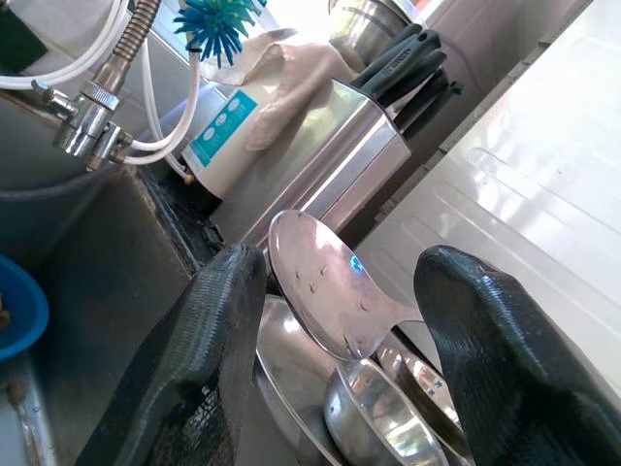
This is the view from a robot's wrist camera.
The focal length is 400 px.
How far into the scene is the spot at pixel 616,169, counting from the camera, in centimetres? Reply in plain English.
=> The range from the camera to the spot at pixel 616,169 is 54.0 centimetres.
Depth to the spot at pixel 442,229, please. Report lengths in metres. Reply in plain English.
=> The spot at pixel 442,229 lies at roughly 0.643 metres from the camera.
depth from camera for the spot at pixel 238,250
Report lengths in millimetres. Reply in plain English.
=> In this image, the depth of the spot at pixel 238,250 is roughly 90 millimetres.
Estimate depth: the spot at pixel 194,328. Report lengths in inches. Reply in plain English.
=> The spot at pixel 194,328 is at a depth of 2.5 inches.
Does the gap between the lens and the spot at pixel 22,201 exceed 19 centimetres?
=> Yes
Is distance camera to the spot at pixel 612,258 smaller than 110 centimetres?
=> Yes
